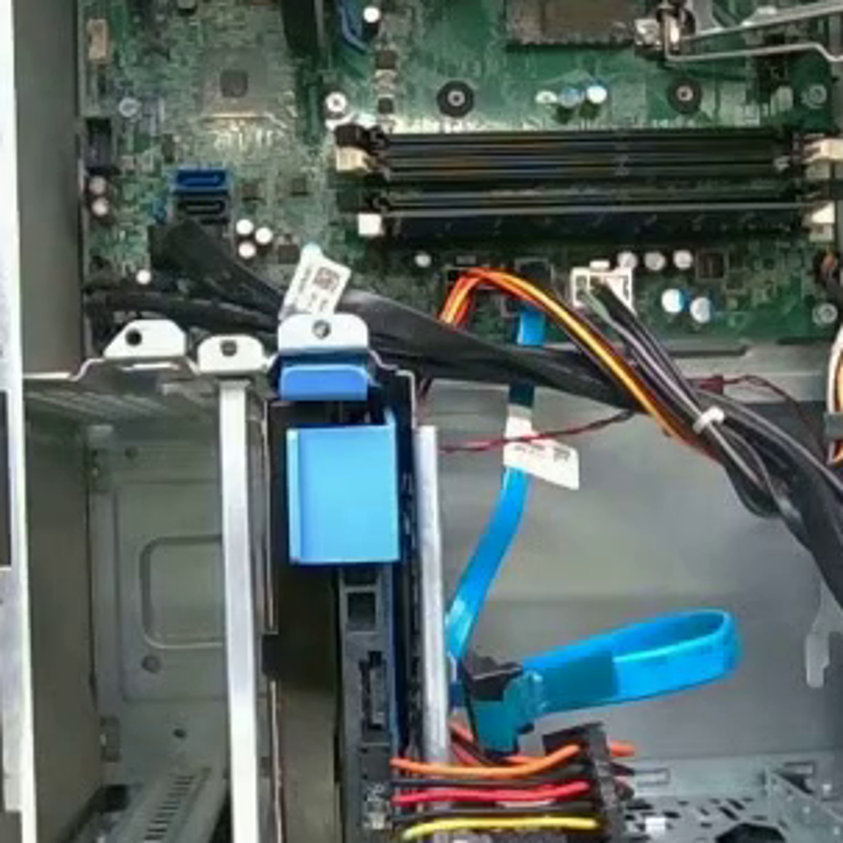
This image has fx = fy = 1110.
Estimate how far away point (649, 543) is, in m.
0.377
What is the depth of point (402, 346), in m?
0.292
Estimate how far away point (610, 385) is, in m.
0.308
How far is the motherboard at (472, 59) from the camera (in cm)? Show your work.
Real span ~ 24.4 cm
Edges: (82, 59), (836, 59)
Span in the image = 836 - 82 = 754 px
Distance = focal length * real span / span in the image = 1110 * 24.4 / 754 = 35.9 cm
